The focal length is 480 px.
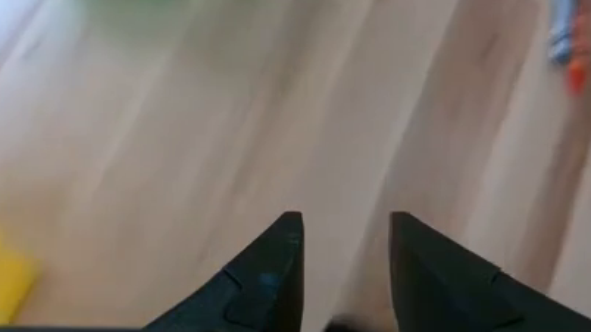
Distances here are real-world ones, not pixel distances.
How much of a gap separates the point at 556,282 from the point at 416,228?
0.163m

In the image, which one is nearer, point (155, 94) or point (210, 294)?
point (210, 294)

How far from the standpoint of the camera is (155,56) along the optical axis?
0.869 feet

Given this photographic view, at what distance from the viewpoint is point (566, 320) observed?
60 millimetres

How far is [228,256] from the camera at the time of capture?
0.762ft

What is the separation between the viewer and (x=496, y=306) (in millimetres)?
63

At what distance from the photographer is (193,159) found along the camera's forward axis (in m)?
0.247

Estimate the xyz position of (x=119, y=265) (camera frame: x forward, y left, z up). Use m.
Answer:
(0.235, 0.085, -0.048)

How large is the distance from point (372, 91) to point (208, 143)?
90 mm

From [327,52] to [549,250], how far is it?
14.9 cm

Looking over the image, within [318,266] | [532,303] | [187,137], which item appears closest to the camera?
[532,303]

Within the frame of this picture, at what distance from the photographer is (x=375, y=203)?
234 millimetres

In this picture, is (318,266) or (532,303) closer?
(532,303)

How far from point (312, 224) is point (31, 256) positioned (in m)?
0.140

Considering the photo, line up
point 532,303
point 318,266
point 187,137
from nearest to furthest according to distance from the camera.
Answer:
1. point 532,303
2. point 318,266
3. point 187,137

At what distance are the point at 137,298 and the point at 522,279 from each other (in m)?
0.181

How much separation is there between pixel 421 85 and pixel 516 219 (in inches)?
3.23

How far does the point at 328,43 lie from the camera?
0.850 ft

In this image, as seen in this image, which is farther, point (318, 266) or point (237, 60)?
point (237, 60)

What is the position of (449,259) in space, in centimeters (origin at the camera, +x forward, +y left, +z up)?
(7.9, -2.6, -1.6)

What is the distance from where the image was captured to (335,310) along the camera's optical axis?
222 mm

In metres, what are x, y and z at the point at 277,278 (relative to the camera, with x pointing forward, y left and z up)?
(0.072, 0.003, -0.017)

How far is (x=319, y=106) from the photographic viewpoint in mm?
250
